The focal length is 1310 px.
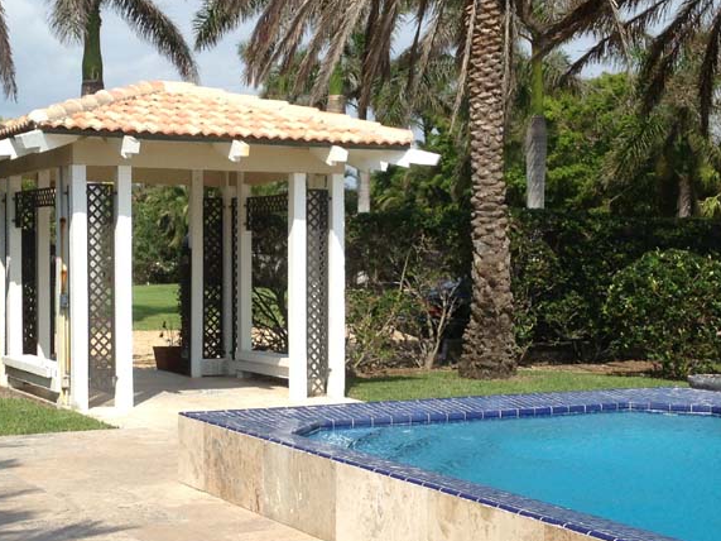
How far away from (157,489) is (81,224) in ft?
17.0

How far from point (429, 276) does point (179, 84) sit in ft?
16.3

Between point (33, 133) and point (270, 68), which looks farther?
point (270, 68)

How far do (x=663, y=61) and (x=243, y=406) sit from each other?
430 inches

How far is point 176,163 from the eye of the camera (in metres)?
15.3

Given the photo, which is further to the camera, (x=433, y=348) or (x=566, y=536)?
(x=433, y=348)

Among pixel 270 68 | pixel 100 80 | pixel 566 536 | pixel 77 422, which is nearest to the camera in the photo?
pixel 566 536

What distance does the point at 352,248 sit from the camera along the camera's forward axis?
19.9 metres

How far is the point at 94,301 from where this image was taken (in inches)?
585

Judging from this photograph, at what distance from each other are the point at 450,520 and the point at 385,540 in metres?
0.70

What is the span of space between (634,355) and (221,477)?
1200cm

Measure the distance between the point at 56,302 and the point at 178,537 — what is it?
7.96m

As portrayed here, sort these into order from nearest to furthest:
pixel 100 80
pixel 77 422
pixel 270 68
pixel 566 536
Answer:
pixel 566 536 → pixel 77 422 → pixel 270 68 → pixel 100 80

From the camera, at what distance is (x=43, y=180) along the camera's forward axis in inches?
646

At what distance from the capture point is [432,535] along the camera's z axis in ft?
24.2

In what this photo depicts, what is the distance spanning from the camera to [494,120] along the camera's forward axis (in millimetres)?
18041

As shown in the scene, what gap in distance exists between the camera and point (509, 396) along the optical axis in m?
12.3

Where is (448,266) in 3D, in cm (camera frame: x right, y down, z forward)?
(134, -6, 2013)

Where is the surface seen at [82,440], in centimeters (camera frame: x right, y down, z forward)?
(-270, 165, 1260)

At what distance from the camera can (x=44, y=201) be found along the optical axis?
52.2 feet

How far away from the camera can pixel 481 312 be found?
59.6 feet

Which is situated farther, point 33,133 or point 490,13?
point 490,13

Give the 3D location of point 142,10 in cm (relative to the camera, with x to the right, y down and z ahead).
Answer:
(-612, -726, 3664)
